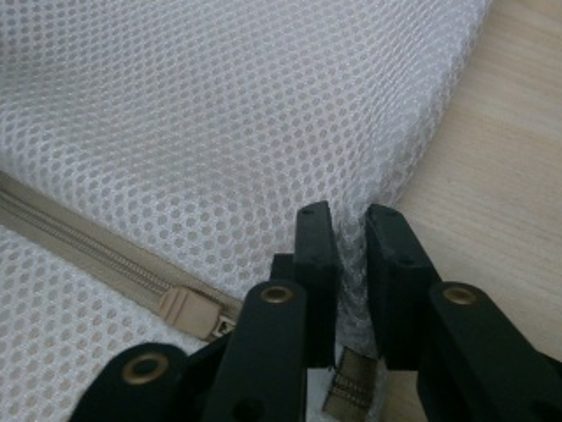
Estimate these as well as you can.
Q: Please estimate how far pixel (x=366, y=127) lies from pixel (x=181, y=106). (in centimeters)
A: The straight-line distance between pixel (x=366, y=127) and pixel (x=181, y=106) is 6.4 centimeters.
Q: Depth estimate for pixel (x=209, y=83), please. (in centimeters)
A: Pixel (x=209, y=83) has a depth from the camera of 13.6 centimeters.
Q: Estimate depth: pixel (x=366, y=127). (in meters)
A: From the viewpoint of this photo, pixel (x=366, y=127) is 0.110 meters away.
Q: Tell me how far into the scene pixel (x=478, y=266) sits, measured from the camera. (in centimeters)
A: Along the camera's viewing axis, pixel (x=478, y=266) is 10.7 centimeters out.
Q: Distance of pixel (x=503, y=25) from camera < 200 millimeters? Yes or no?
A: Yes.
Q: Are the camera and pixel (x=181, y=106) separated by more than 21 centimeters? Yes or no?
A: No.
